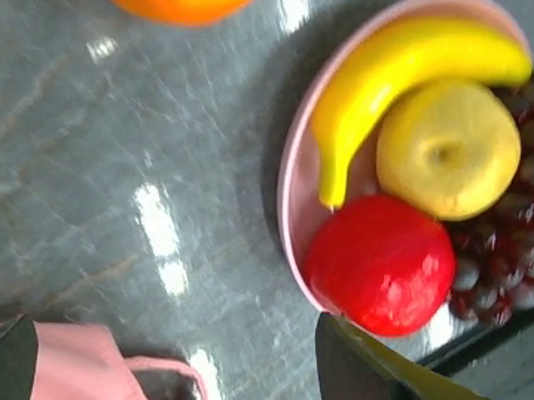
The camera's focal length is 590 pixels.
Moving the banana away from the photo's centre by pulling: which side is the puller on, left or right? right
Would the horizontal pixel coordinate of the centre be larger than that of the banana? no
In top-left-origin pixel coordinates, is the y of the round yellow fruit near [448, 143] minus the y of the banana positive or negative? positive
